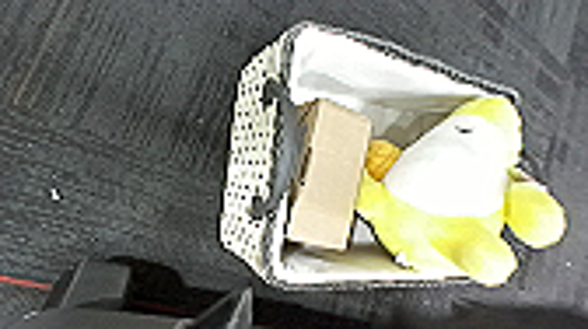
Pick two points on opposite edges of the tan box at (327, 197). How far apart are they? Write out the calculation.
Actual size ≈ 16.2 cm
Edges: (323, 247), (335, 107)
Size in pixels = √((335 - 323)² + (247 - 107)²) = 141 px
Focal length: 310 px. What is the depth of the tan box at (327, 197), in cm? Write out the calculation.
Distance = focal length × actual size / size in pixels = 310 × 16.2 / 141 = 35.6 cm
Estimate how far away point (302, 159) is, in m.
0.355
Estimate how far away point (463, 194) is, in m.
0.352
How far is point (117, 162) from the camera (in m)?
0.401
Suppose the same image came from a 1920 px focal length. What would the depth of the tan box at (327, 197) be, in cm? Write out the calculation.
Distance = focal length × actual size / size in pixels = 1920 × 16.2 / 141 = 220.6 cm
